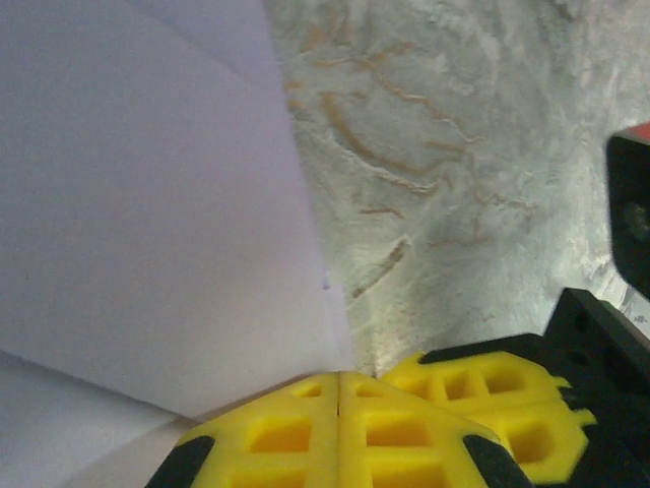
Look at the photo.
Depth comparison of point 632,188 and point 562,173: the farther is point 562,173.
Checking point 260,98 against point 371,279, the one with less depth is point 260,98.
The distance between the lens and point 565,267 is 0.248 m.
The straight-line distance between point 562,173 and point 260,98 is 0.177 m.
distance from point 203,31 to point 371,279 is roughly 0.071 m
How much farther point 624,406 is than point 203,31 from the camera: 0.032 m.
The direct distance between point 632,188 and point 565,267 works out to 0.174 m.
